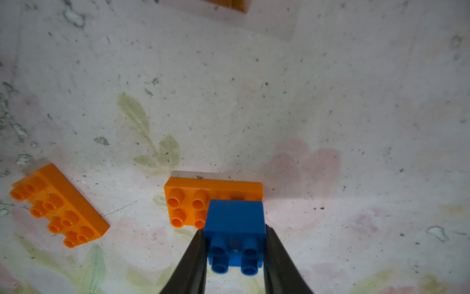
Which horizontal direction in the frame leads the orange brick at pixel (57, 202) to the blue square lego brick at pixel (235, 228)?
right
Does the blue square lego brick at pixel (235, 228) have a width smaller than 1.3 centimeters? True or false?
false
